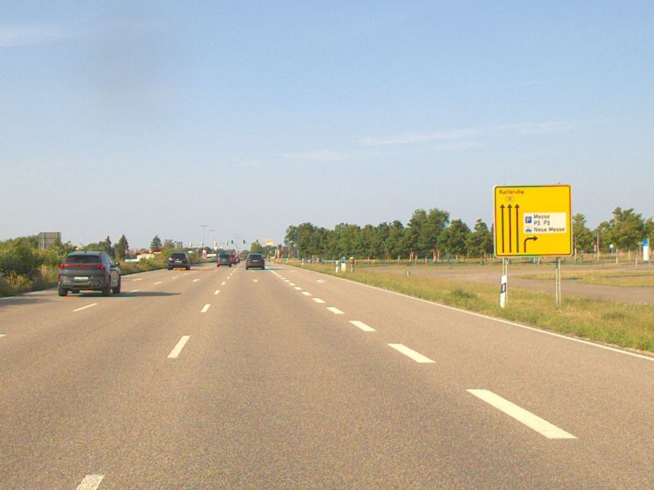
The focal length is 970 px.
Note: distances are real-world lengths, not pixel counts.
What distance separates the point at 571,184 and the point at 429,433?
2425 cm

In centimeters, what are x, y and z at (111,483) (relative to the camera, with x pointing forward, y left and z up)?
(658, 147, -155)

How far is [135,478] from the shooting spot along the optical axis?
22.1ft

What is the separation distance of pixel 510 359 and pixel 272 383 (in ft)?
15.5

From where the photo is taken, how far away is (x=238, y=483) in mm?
6631

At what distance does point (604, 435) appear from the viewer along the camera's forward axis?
28.0 ft

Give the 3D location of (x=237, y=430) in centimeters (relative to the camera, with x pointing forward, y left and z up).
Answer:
(875, 80, -160)

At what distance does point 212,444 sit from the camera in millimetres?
7981

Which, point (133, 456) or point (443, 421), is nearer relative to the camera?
point (133, 456)

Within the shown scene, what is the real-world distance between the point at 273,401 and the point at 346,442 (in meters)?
2.38

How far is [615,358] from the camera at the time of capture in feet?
50.2

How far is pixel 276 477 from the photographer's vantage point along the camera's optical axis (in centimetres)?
677

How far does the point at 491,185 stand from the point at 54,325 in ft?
51.4

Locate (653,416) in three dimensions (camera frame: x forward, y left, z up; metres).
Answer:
(9.61, -3.19, -1.61)

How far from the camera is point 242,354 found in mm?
15245

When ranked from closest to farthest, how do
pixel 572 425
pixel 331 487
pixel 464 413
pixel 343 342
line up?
pixel 331 487 < pixel 572 425 < pixel 464 413 < pixel 343 342

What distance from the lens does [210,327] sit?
2098cm

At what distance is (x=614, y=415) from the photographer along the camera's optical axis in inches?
380

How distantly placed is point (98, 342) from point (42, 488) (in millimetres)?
10978

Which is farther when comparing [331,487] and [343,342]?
[343,342]

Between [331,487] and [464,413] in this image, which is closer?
[331,487]

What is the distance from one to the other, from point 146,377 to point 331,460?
17.7 ft

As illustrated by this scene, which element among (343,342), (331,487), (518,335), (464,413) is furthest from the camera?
(518,335)
